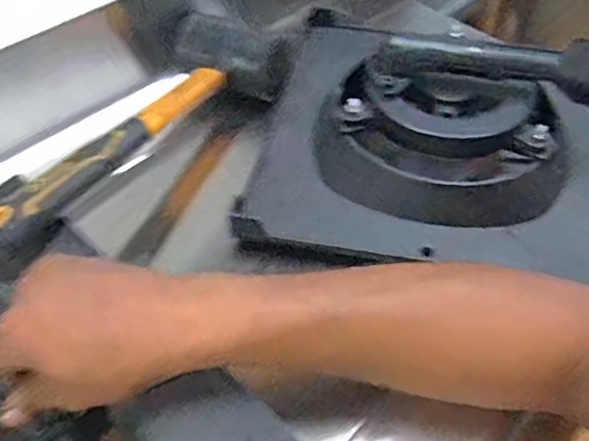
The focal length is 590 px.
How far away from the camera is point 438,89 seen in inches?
18.24

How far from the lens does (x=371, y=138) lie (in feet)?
1.504

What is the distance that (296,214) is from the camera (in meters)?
0.467

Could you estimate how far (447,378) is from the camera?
326mm

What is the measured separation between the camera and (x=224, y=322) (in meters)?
0.301

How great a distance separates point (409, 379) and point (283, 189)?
7.96 inches

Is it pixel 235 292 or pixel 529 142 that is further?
pixel 529 142

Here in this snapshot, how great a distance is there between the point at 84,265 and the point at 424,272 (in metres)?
0.189

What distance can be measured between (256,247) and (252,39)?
0.211m

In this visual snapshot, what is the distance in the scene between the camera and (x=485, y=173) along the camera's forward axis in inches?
17.46

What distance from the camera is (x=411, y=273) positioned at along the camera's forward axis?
0.330 metres

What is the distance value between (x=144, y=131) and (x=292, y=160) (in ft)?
0.384

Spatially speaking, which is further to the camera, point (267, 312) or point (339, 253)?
point (339, 253)

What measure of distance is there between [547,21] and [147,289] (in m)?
0.956

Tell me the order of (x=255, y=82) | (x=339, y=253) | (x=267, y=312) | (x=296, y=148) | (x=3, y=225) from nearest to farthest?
(x=267, y=312) → (x=3, y=225) → (x=339, y=253) → (x=296, y=148) → (x=255, y=82)

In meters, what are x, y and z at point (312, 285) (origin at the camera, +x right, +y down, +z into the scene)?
(0.010, 0.035, 0.317)

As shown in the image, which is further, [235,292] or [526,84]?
[526,84]

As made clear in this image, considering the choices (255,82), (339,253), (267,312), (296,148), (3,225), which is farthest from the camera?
(255,82)

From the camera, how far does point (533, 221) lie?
0.443 meters

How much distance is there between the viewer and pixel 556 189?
1.464 ft

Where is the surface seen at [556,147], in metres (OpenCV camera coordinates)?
(0.202, -0.056, 0.443)

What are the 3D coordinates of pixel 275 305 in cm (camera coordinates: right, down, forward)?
(-0.9, 4.5, 30.5)
